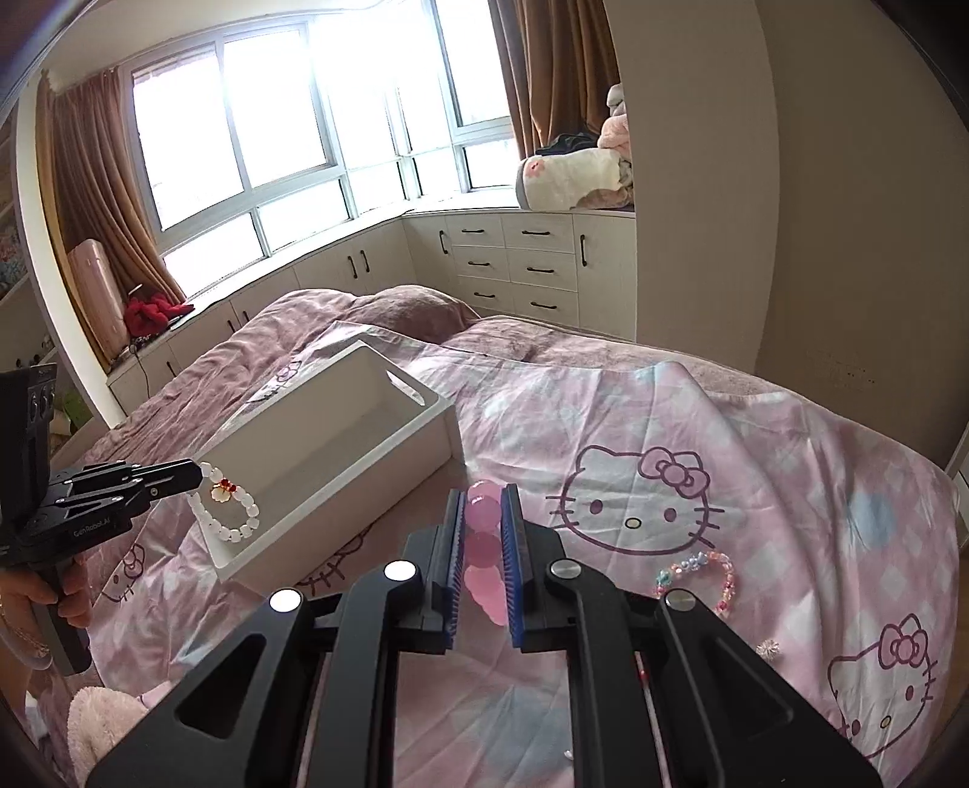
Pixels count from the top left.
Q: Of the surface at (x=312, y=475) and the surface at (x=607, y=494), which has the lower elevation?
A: the surface at (x=607, y=494)
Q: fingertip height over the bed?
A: 0.210 meters
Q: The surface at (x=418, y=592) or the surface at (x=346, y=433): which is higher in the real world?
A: the surface at (x=418, y=592)
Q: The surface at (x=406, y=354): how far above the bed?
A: 0.020 meters
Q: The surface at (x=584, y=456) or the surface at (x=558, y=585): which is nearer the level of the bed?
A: the surface at (x=584, y=456)
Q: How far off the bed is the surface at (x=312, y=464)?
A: 0.025 meters
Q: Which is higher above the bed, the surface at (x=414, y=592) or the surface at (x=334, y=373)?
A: the surface at (x=414, y=592)
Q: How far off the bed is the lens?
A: 0.319 meters
